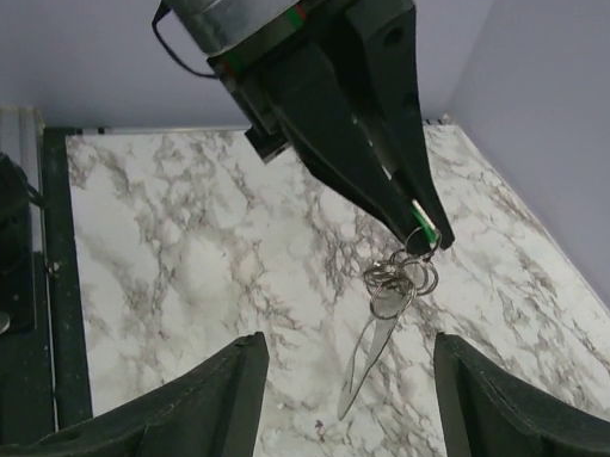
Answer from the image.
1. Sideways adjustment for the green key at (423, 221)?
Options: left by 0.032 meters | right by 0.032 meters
right by 0.032 meters
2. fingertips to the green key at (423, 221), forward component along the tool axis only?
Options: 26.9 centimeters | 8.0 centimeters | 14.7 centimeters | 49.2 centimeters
8.0 centimeters
